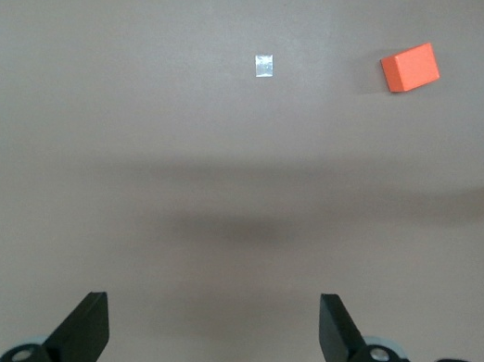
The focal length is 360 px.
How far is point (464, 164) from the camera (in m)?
0.540
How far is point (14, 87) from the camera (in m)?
0.520
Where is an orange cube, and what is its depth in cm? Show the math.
Position in the image: (411, 68)
Edges: (405, 51), (417, 87)
Apparent span = sqrt((417 - 405)^2 + (87 - 51)^2) = 38 px
Actual span ≈ 5.0 cm
Depth = focal length * actual span / apparent span = 360 * 5.0 / 38 = 47.4 cm
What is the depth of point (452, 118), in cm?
52.7
